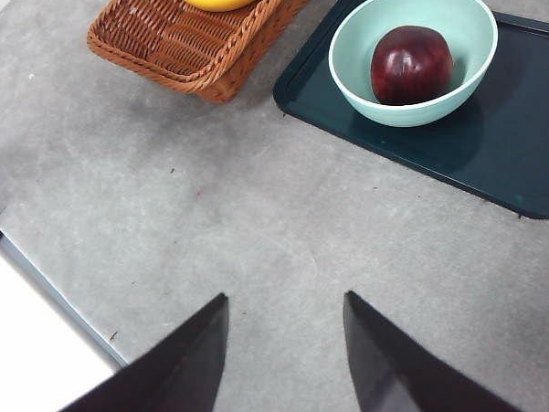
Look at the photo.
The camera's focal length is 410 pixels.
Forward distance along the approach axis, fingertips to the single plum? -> The single plum is 8.5 inches ahead.
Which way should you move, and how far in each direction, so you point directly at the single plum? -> Approximately 3.7 inches to the right and 2.4 inches up.
